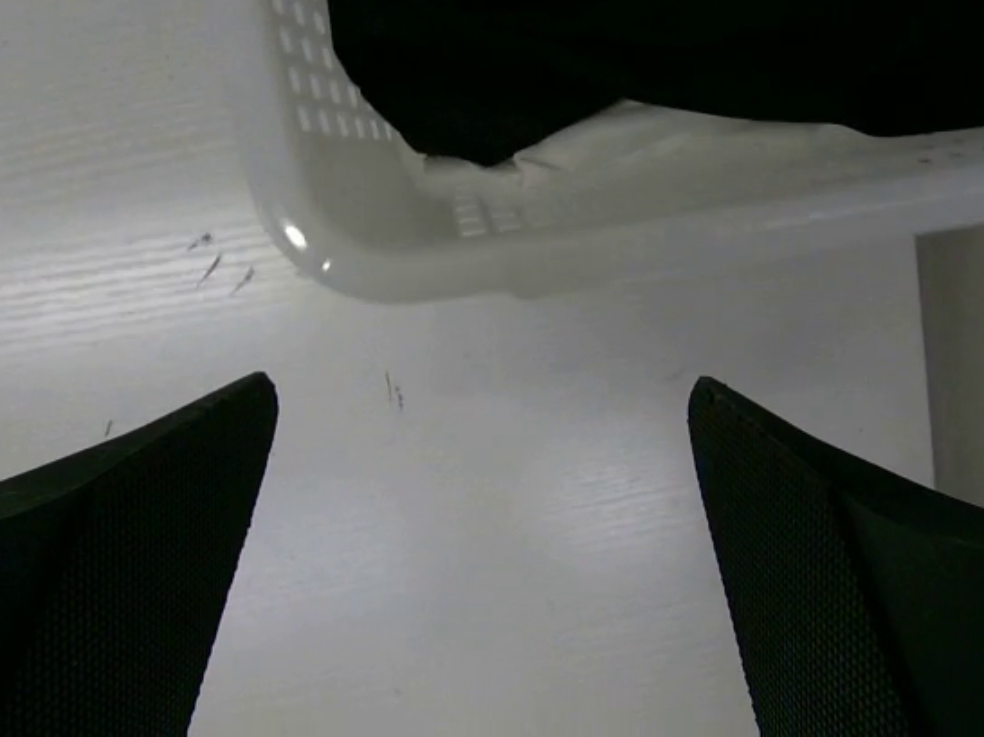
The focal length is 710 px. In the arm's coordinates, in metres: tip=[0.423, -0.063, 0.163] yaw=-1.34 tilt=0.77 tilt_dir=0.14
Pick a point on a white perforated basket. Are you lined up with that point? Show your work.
White perforated basket: pixel (345, 213)
Spot straight below the gripper: (468, 307)
Gap right in the image ≈ -0.034 m
Gap up in the image ≈ 0.038 m
Image right, in the arm's axes = (cos(yaw), sin(yaw)) = (cos(-1.34), sin(-1.34)) = (0.229, -0.973)
Image up, in the arm's axes = (-sin(yaw), cos(yaw)) = (0.973, 0.229)
Move = gap right * image right + gap up * image up = -0.034 * (0.229, -0.973) + 0.038 * (0.973, 0.229) = (0.029, 0.042) m
New position = tip + move = (0.423, -0.063) + (0.029, 0.042) = (0.452, -0.021) m
Distance to move = sqrt(0.029^2 + 0.042^2) = 0.051 m
Lined up (within 0.02 m)? 0.051 >= 0.02, so no
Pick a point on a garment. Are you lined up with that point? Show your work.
Garment: pixel (505, 6)
Spot straight below the gripper: (468, 307)
Gap right in the image ≈ 0.010 m
Gap up in the image ≈ 0.095 m
Image right, in the arm's axes = (cos(yaw), sin(yaw)) = (cos(-1.34), sin(-1.34)) = (0.229, -0.973)
Image up, in the arm's axes = (-sin(yaw), cos(yaw)) = (0.973, 0.229)
Move = gap right * image right + gap up * image up = 0.010 * (0.229, -0.973) + 0.095 * (0.973, 0.229) = (0.095, 0.012) m
New position = tip + move = (0.423, -0.063) + (0.095, 0.012) = (0.518, -0.051) m
Distance to move = sqrt(0.095^2 + 0.012^2) = 0.096 m
Lined up (within 0.02 m)? 0.096 >= 0.02, so no
